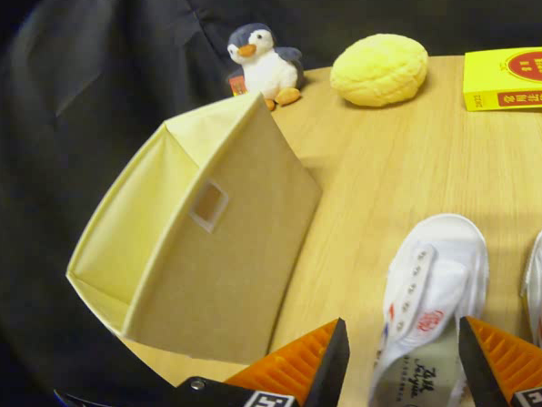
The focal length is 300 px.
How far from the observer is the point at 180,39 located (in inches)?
33.57

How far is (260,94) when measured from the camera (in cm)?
27.6

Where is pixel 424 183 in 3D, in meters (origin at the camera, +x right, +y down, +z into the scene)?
(0.178, -0.028, 0.317)

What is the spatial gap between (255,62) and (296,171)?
36.6cm

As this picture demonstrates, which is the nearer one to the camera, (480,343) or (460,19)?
(480,343)

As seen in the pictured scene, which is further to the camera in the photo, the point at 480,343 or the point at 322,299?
the point at 322,299

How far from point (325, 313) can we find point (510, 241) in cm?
20.7

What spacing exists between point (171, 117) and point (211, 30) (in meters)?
0.368

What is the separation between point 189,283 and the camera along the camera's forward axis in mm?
220

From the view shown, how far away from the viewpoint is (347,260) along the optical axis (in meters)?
0.309

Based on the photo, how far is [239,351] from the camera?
0.845 feet

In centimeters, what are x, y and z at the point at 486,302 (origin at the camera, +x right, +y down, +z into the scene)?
(17.9, 10.5, 19.8)

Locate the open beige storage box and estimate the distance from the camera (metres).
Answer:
(206, 236), 0.236 metres

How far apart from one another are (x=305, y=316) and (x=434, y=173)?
24.4 centimetres

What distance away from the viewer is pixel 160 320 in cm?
19.4

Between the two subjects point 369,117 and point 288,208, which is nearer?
point 288,208

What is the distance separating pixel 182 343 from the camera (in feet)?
0.679

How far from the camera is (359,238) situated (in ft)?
1.049
